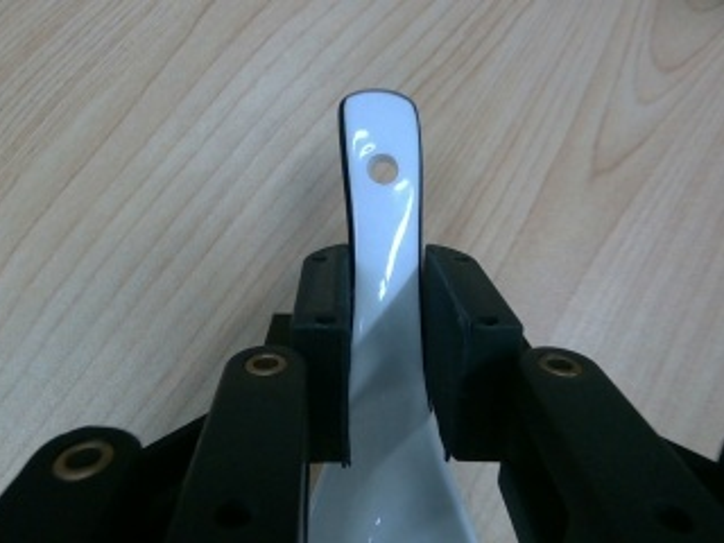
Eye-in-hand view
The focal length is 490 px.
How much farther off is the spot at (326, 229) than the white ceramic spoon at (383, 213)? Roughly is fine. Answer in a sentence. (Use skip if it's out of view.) Relative to the camera, the spot at (326, 229) is deeper than the white ceramic spoon at (383, 213) by 0.03 m.
